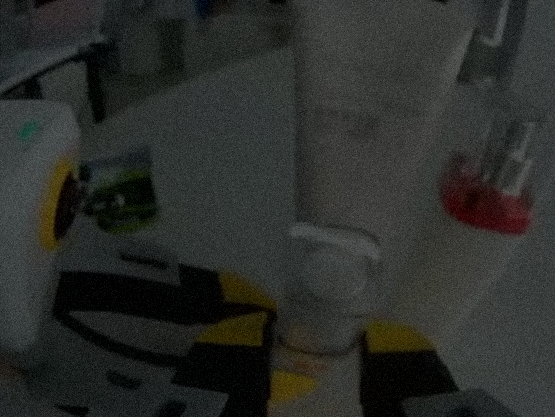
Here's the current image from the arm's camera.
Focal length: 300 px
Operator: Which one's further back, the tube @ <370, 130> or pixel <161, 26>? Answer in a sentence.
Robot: I think pixel <161, 26>.
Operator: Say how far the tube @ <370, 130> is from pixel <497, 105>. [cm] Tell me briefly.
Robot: Around 4.7 cm.
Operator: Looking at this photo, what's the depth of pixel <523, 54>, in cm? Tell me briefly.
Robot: Approximately 161.0 cm.
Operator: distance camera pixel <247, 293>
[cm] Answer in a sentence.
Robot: It's 15.7 cm away.
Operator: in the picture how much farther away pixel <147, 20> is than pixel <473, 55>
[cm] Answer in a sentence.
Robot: Pixel <147, 20> is farther by 100.2 cm.
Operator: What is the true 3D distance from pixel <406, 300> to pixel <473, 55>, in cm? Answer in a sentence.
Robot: It's about 224.6 cm.
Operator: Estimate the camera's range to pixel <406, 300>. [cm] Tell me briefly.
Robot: Maybe 12.6 cm.
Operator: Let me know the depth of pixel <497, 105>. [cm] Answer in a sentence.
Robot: The camera is 7.7 cm from pixel <497, 105>.
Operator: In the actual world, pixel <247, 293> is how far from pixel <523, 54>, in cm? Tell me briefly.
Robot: Best guess: 280.5 cm.
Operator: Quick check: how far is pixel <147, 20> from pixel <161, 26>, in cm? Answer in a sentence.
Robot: I get 21.7 cm.
